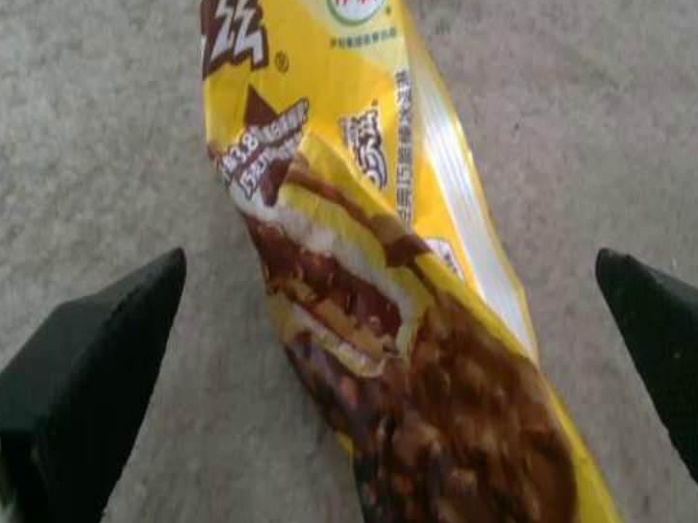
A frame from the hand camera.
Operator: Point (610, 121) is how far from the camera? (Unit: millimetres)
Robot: ~193 mm
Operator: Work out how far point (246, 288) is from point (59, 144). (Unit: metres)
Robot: ~0.070 m
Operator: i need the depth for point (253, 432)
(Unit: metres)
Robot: ~0.132 m
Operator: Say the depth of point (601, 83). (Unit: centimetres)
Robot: ~20.0 cm
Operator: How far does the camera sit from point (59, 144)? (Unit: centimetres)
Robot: ~14.9 cm
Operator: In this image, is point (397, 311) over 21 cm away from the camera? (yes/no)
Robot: no
